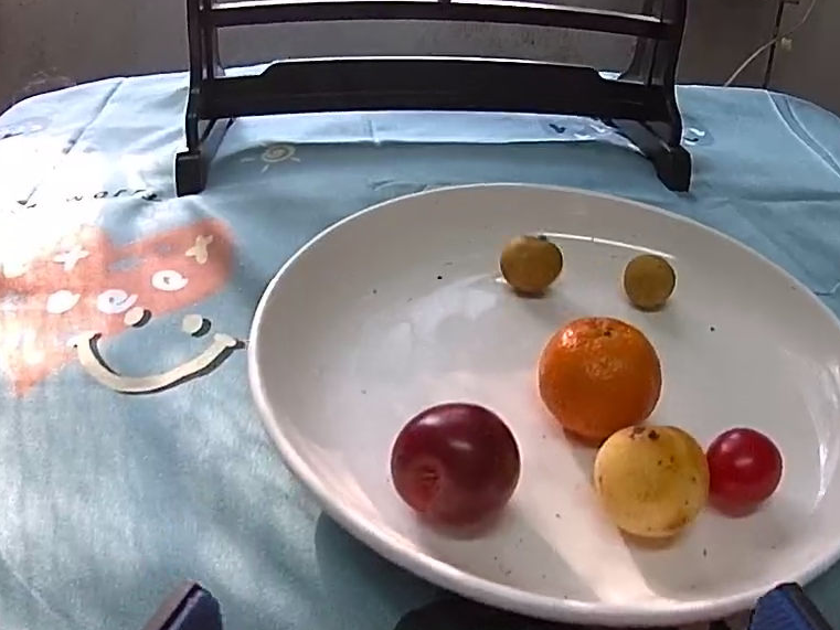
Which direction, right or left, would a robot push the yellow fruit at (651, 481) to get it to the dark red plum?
Left
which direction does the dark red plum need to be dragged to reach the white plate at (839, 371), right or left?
Right
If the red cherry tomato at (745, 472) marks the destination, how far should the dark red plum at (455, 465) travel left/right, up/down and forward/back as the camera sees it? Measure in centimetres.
Right 9.9 cm, down 0.6 cm, forward 2.2 cm
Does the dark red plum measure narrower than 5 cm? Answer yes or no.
Yes
